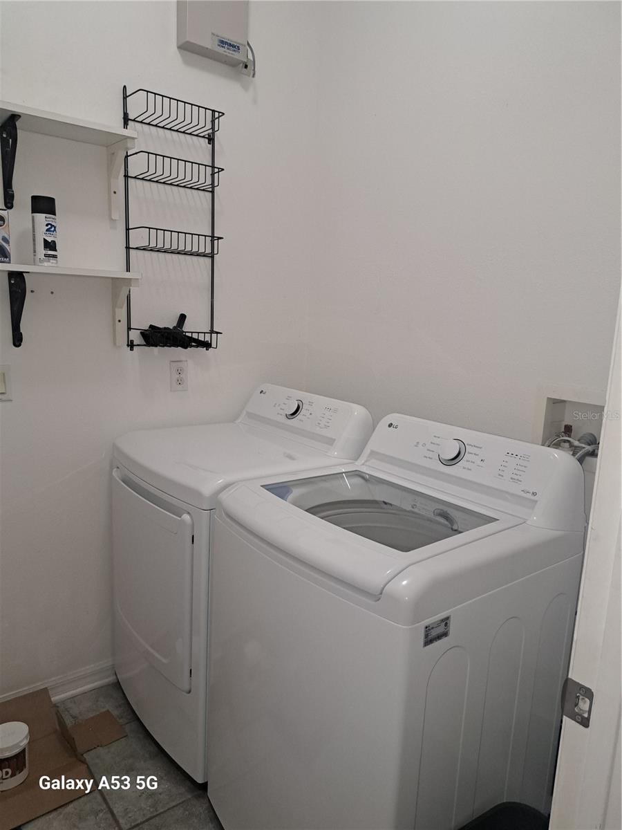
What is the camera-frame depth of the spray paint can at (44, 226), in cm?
174.4
